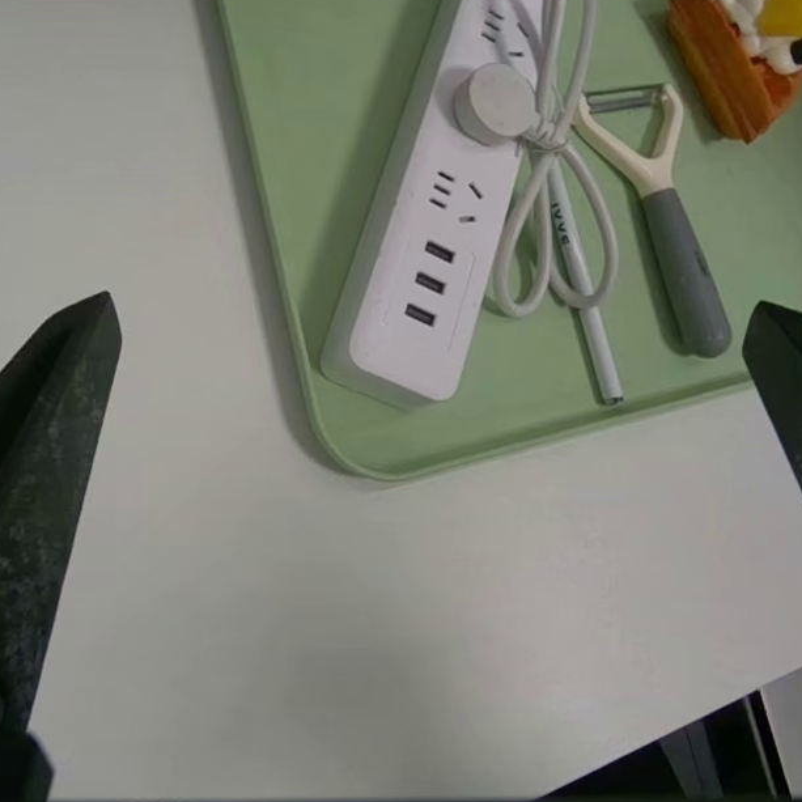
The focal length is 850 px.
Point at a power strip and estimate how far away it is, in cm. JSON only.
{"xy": [404, 318], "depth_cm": 32.3}
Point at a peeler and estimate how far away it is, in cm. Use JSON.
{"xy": [684, 270], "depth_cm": 40.4}
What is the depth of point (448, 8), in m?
0.372
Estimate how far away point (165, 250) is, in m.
0.324
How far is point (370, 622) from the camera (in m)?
0.329
